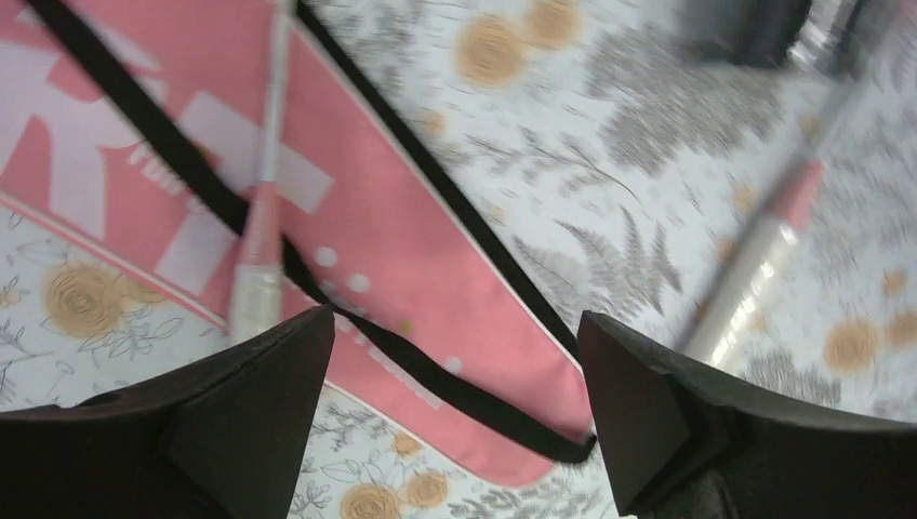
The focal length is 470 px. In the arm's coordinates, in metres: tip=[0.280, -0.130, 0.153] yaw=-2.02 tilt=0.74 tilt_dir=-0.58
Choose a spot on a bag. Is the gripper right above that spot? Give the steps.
Bag: at (419, 275)
Spot straight below the gripper: (432, 265)
Error right in the picture ~ -0.008 m
Error up in the picture ~ -0.006 m
Picture right, in the arm's axes = (cos(yaw), sin(yaw)) = (cos(-2.02), sin(-2.02)) = (-0.434, -0.901)
Picture up, in the arm's axes = (-sin(yaw), cos(yaw)) = (0.901, -0.434)
Move = error right * picture right + error up * picture up = -0.008 * (-0.434, -0.901) + (-0.006) * (0.901, -0.434) = (-0.002, 0.010) m
Goal = tip + move = (0.280, -0.130) + (-0.002, 0.010) = (0.278, -0.120) m
Distance to move = sqrt((-0.002)**2 + 0.010**2) = 0.010 m
Lined up (within 0.02 m)? 0.010 < 0.02, so yes
